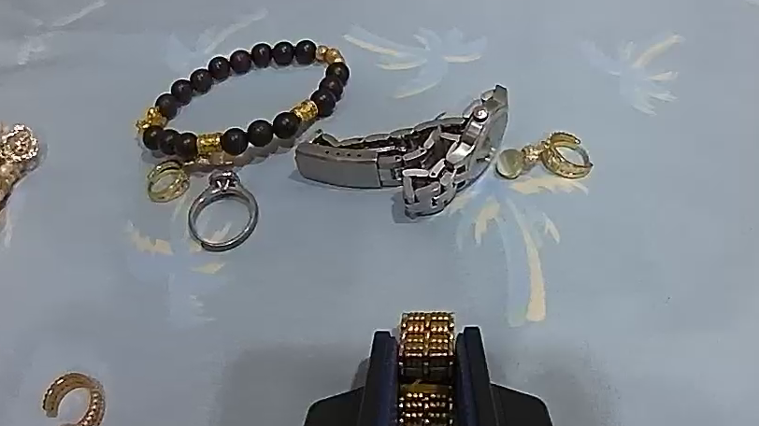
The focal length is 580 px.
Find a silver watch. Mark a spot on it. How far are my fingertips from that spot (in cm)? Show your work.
Where the fingertips would meet: at (433, 367), depth ≈ 12.9 cm
Silver watch: at (433, 160), depth ≈ 15.3 cm
Forward = object depth - fingertip depth = 15.3 - 12.9 = 2.4 cm
Right of the fingertips ≈ 0.0 cm
Down from the fingertips ≈ -4.9 cm
Total distance = √(forward² + right² + down²) = √(2.4² + 0.0² + (-4.9)²) = 5.5 cm
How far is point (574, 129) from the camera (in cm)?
17.4
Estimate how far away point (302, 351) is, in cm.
13.1
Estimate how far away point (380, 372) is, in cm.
10.1
